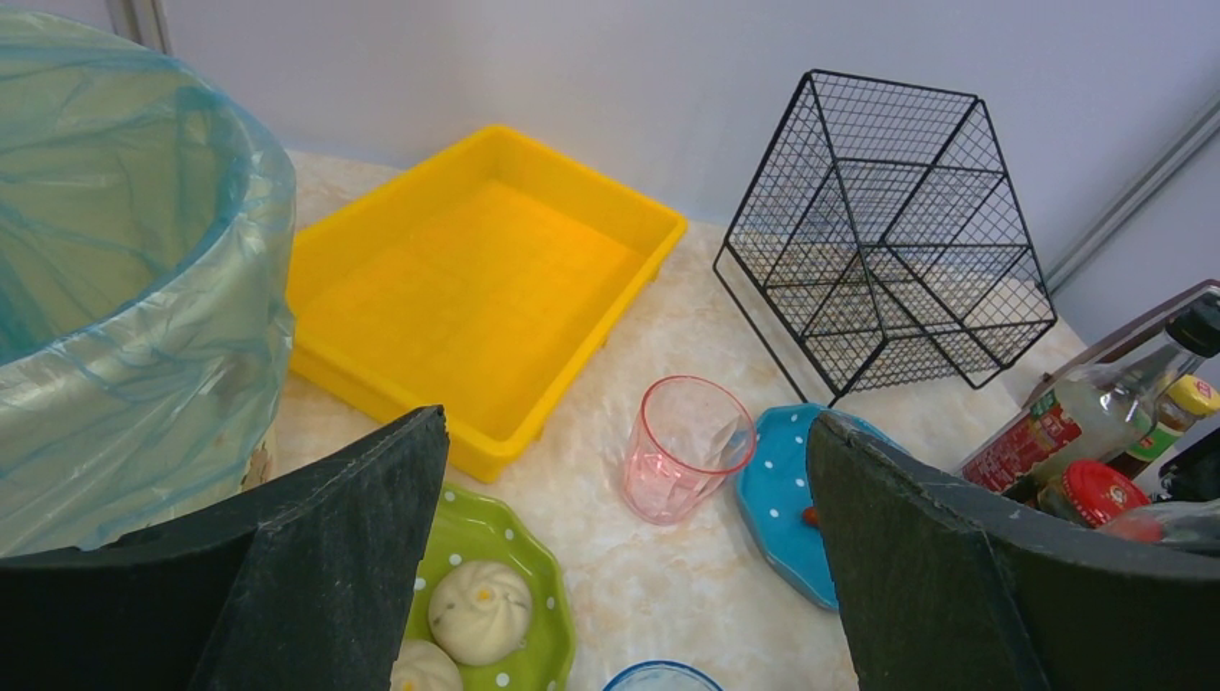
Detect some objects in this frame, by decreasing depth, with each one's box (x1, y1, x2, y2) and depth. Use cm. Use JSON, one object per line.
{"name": "black wire basket", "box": [714, 71, 1056, 405], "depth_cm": 84.0}
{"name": "yellow plastic tray", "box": [288, 127, 686, 482], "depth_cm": 59.1}
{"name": "blue plate", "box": [735, 403, 893, 612], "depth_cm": 50.6}
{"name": "pink plastic cup", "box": [624, 376, 757, 525], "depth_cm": 47.9}
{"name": "glass sauce bottle", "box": [1108, 374, 1220, 478], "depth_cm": 44.6}
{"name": "glass sauce bottle", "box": [958, 295, 1220, 502], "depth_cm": 43.5}
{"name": "red lid jar", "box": [1037, 461, 1150, 528], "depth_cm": 41.8}
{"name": "green plate", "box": [406, 482, 575, 691], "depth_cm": 41.2}
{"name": "trash bin", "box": [0, 9, 295, 556], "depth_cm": 32.6}

